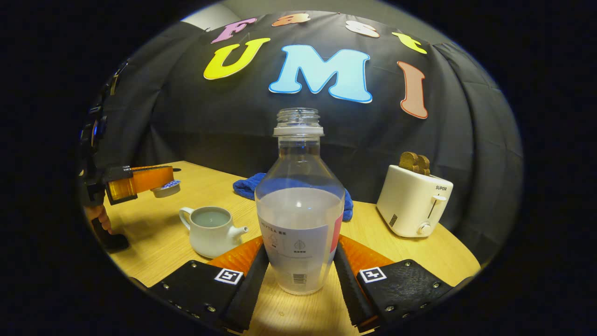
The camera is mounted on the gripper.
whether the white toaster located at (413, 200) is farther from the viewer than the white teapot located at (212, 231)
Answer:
yes
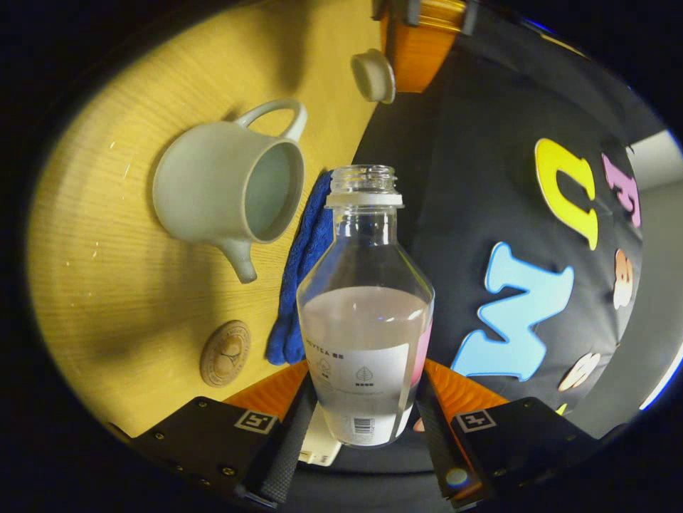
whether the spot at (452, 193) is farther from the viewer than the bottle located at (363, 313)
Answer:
yes
